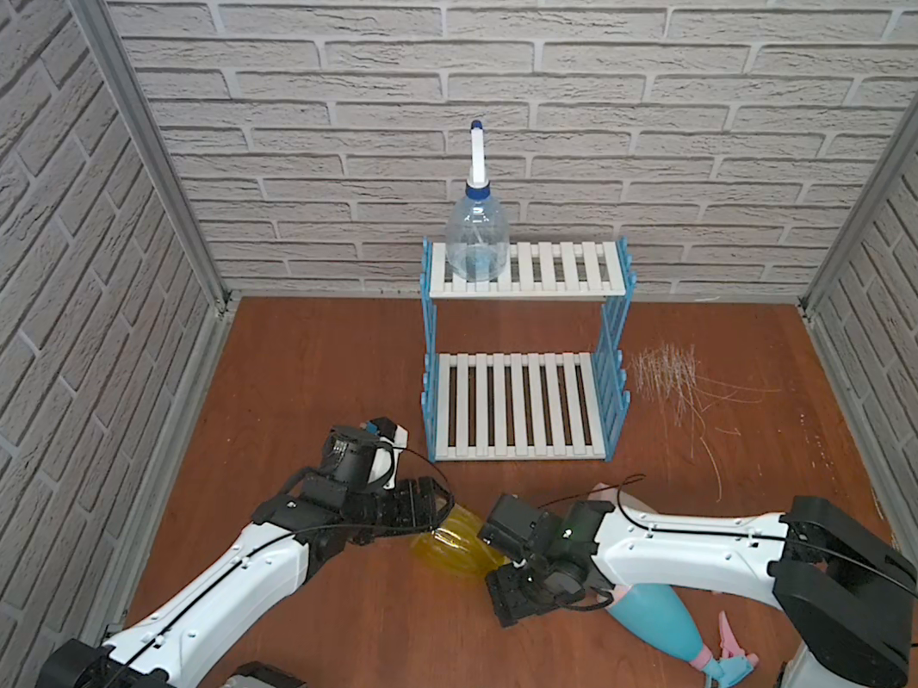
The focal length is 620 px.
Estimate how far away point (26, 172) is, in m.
0.739
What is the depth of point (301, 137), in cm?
100.6
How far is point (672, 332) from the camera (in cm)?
118.9
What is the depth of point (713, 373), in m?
1.121
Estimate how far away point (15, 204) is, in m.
0.718
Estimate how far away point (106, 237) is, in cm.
90.4
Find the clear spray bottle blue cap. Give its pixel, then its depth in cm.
(477, 236), 88.8 cm
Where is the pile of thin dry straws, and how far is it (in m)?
(672, 369), 1.123 m
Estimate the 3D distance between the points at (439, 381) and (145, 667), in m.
0.691
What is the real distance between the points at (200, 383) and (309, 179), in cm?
41.8
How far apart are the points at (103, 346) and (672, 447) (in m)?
0.881
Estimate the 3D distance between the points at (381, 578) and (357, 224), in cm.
61.7
